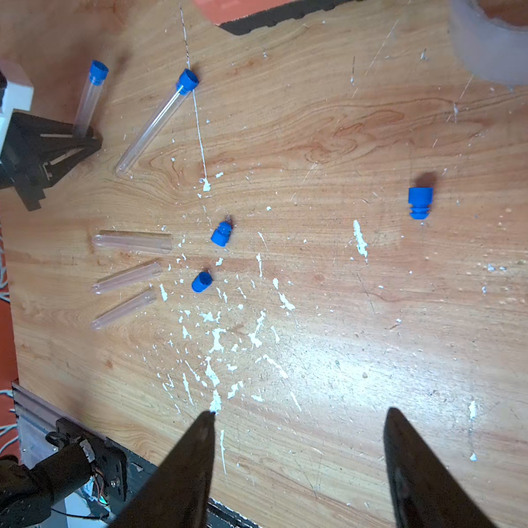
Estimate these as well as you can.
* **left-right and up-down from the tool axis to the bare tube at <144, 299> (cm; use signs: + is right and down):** [-20.4, 12.7]
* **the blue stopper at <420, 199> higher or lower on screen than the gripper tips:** higher
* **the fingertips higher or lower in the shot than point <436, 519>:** higher
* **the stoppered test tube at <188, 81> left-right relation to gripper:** left
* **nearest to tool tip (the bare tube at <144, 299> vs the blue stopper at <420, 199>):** blue stopper
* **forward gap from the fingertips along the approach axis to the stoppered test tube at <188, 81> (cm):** 27.6
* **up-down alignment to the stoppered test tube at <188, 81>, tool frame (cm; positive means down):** -10.3
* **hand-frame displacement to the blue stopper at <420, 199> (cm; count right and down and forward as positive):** [8.0, -3.1, 13.7]
